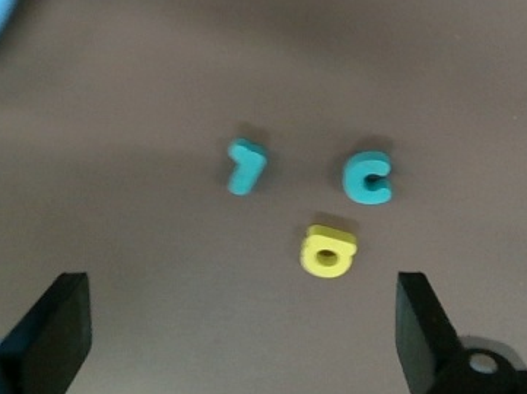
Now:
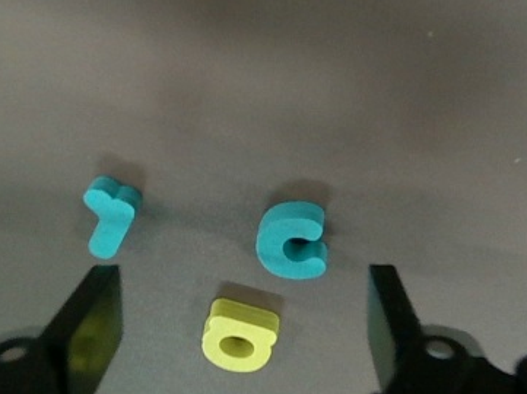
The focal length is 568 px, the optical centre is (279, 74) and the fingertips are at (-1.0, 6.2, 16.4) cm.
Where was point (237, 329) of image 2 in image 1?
[327, 244]
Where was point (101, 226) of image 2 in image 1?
[240, 172]
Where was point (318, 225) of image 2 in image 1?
[386, 164]
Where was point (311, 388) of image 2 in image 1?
[379, 288]
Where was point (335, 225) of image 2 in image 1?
[395, 166]
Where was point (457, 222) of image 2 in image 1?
[475, 161]
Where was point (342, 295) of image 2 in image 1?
[400, 216]
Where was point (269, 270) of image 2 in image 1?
[352, 198]
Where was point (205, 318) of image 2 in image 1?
[304, 238]
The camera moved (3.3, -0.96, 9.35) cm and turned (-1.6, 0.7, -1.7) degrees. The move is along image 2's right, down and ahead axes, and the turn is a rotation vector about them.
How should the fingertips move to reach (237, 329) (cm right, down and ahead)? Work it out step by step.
In image 1: (327, 244)
Lens distortion: small
With the camera's turn undone = (327, 244) rotated by (1.6, -0.7, 1.7) degrees = (315, 228)
Shift in y = 228 - 329 = -101 px
Pixels from centre = 228 - 74 = 154 px
Depth = (focal length * move down - pixels from centre * move ahead) / shift = (568 * (-0.96) - 154 * 9.35) / (-101) = (-545.28 - 1439.9) / (-101) = -1985.18 / (-101) = 19.7 cm
Right of the camera = (x - centre x) * depth / focal length = (237 - 279) * 19.7 / 568 = -1.5 cm
Down from the camera = (y - centre y) * depth / focal length = (329 - 74) * 19.7 / 568 = 8.8 cm
Offset = (right, down, depth) - fingertips = (-1.5, 8.8, 19.7) - (-1.0, 6.2, 16.4) = (-0.5, 2.6, 3.3) cm
Between the fingers? no
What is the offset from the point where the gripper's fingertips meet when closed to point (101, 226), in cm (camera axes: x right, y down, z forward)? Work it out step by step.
In image 1: (240, 172)
Lens distortion: small
With the camera's turn undone = (240, 172) rotated by (1.6, -0.7, 1.7) degrees = (231, 155)
Shift in x = 231 - 101 = 130 px
Pixels from centre = 231 - 279 = -48 px
Depth = (focal length * move right - pixels from centre * move ahead) / shift = (568 * 3.3 - (-48) * 9.35) / 130 = (1874.4 - (-448.8)) / 130 = 2323.2 / 130 = 17.9 cm
Right of the camera = (x - centre x) * depth / focal length = (101 - 279) * 17.9 / 568 = -5.6 cm
Down from the camera = (y - centre y) * depth / focal length = (226 - 74) * 17.9 / 568 = 4.8 cm
Offset = (right, down, depth) - fingertips = (-5.6, 4.8, 17.9) - (-1.0, 6.2, 16.4) = (-4.6, -1.4, 1.5) cm
Between the fingers? maybe
